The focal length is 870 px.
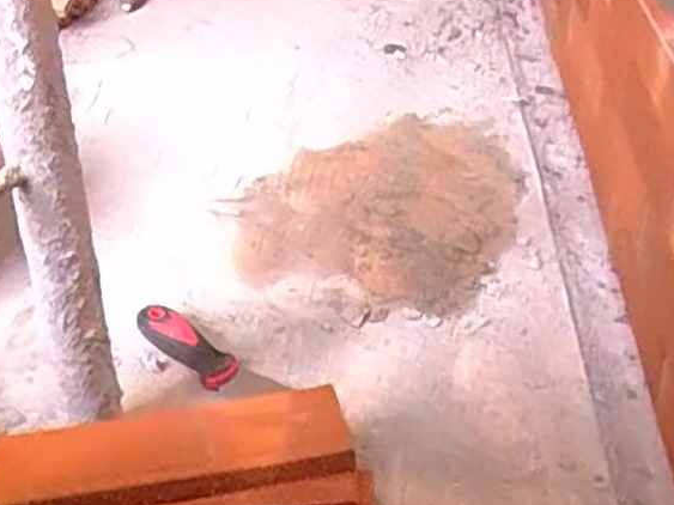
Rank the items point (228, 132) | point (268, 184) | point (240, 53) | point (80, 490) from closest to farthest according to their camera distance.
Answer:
1. point (80, 490)
2. point (268, 184)
3. point (228, 132)
4. point (240, 53)

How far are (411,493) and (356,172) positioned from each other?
0.461 metres

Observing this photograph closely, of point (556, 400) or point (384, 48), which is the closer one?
point (556, 400)

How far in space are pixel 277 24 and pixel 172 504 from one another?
106.9 cm

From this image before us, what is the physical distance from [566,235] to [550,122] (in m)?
0.234

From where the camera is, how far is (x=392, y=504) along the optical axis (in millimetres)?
609

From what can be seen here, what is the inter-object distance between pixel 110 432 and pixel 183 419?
4.9cm

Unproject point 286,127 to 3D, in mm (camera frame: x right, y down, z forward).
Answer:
(-65, -161, 1108)

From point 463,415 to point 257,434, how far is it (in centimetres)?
18.2

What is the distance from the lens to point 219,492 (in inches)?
21.77

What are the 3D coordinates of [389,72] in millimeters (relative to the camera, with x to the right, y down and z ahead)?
(75, -257, 1237)

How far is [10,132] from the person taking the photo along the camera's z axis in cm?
48.6

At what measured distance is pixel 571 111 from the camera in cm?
110.8

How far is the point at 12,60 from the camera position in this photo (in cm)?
45.6

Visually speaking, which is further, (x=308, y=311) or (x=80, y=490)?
(x=308, y=311)

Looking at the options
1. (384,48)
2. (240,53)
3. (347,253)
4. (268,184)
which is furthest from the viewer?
(240,53)

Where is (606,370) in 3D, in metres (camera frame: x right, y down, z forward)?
(0.210, 0.091, 0.710)

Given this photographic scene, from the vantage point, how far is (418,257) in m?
0.847

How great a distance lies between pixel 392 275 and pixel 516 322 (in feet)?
0.421

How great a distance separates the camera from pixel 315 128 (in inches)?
43.67

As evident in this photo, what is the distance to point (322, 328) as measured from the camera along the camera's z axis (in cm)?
77.3

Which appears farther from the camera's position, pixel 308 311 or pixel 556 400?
pixel 308 311

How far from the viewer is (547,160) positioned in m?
0.997
